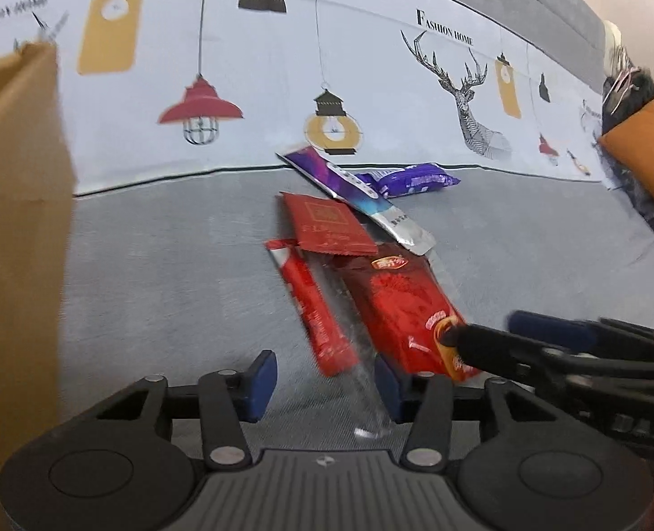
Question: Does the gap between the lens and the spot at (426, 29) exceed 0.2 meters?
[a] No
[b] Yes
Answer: b

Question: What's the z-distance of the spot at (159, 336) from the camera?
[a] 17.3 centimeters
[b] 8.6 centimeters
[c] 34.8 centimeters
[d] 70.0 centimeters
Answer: a

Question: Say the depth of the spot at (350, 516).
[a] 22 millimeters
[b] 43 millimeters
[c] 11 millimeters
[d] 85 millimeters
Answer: b

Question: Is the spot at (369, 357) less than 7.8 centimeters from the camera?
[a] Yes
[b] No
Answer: b

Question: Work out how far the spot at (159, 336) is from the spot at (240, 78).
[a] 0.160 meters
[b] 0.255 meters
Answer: b

